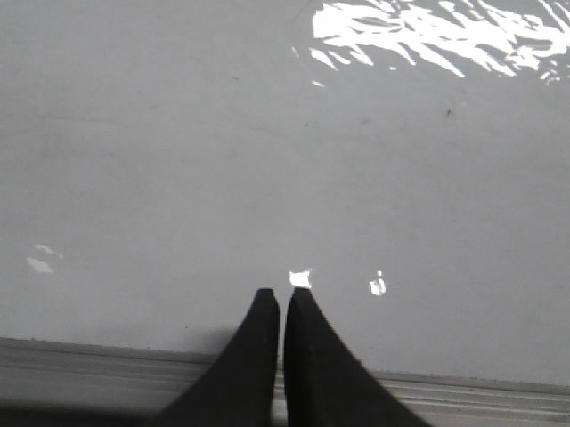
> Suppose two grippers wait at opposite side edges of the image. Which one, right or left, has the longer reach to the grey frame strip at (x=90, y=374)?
right
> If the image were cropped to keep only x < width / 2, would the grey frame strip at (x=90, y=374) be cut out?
no
